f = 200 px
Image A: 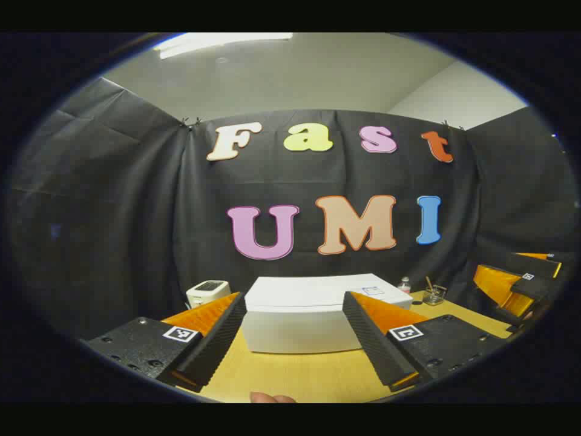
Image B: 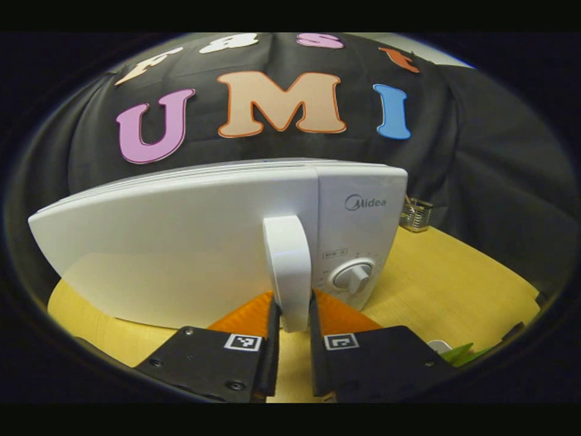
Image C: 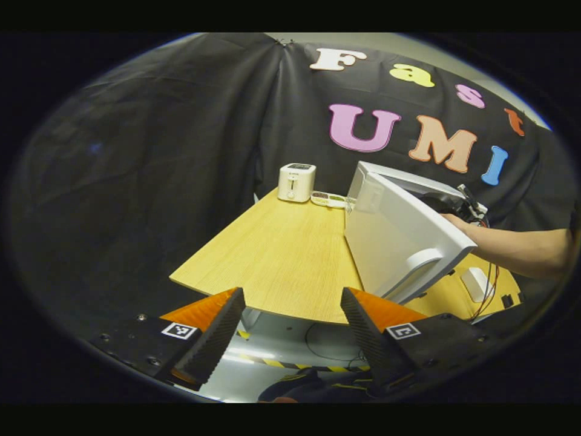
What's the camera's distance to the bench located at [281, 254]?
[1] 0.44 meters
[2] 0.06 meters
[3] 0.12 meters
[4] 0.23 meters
1
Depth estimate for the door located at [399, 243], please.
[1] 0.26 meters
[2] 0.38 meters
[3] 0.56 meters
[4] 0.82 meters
1
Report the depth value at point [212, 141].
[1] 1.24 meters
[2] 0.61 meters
2
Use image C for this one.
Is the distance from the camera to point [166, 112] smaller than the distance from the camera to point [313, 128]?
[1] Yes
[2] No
1
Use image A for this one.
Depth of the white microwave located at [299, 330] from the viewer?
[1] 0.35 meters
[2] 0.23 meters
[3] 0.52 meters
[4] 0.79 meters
1
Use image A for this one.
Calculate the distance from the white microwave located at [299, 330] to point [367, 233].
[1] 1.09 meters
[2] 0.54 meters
2
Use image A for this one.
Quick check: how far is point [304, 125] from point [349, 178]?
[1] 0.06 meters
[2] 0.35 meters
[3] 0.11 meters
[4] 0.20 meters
2
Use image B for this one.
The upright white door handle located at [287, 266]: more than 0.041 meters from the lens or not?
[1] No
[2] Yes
2
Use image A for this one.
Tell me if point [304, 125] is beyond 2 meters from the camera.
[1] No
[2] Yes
1
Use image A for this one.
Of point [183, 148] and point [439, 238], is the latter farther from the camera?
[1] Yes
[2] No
2
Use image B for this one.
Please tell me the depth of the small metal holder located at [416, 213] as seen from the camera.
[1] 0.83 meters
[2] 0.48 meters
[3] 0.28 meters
2
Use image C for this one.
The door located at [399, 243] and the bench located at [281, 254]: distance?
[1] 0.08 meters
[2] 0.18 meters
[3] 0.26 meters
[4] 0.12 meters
3
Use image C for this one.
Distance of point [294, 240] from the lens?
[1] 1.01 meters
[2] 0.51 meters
2
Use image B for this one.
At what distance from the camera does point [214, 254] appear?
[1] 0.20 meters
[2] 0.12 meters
2
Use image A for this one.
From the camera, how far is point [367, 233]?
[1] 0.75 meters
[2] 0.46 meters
1
